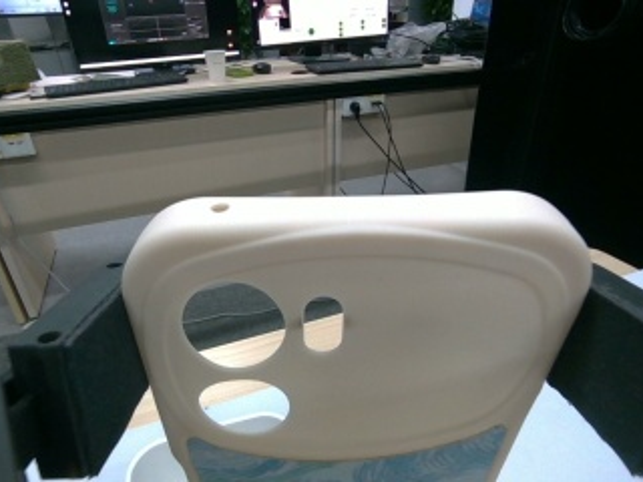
(1) How much more remote from the camera is the spot at (x=439, y=133) than the cream phone case at (x=384, y=332)?
Solution: 1761mm
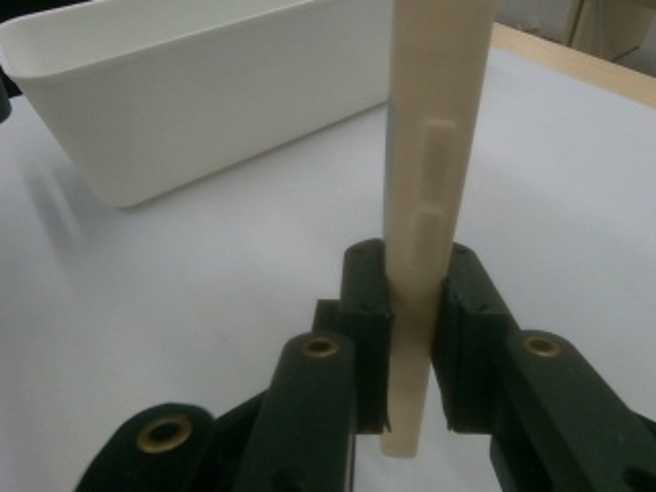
(2) How much more remote from the camera is the spot at (x=552, y=35) than the case at (x=435, y=185)?
Solution: 1836mm
